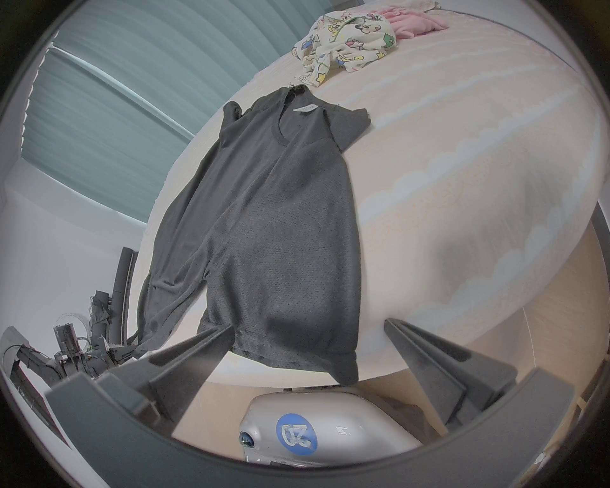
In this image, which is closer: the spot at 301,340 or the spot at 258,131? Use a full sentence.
In the comparison between the spot at 301,340 and the spot at 258,131, the closer to the camera is the spot at 301,340.
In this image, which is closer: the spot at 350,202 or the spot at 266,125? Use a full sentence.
In the comparison between the spot at 350,202 and the spot at 266,125, the closer to the camera is the spot at 350,202.
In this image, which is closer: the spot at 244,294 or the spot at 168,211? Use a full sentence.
In the comparison between the spot at 244,294 and the spot at 168,211, the closer to the camera is the spot at 244,294.
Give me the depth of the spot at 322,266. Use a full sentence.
The picture puts the spot at 322,266 at a depth of 103 mm.
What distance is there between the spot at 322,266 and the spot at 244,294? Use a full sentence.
Taking depth into account, the spot at 322,266 and the spot at 244,294 are 71 mm apart.
